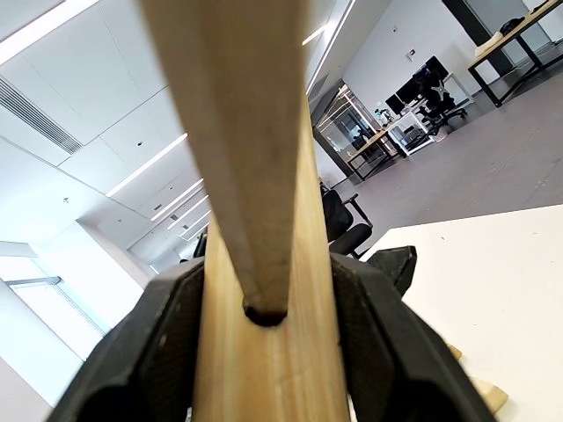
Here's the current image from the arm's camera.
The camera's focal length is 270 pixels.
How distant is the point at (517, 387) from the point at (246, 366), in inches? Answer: 14 inches.
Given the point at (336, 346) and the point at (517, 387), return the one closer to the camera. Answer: The point at (336, 346).
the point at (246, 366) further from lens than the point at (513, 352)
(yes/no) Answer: No.
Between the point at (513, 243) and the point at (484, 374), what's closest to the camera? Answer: The point at (484, 374).
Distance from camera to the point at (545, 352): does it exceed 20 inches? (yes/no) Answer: No.
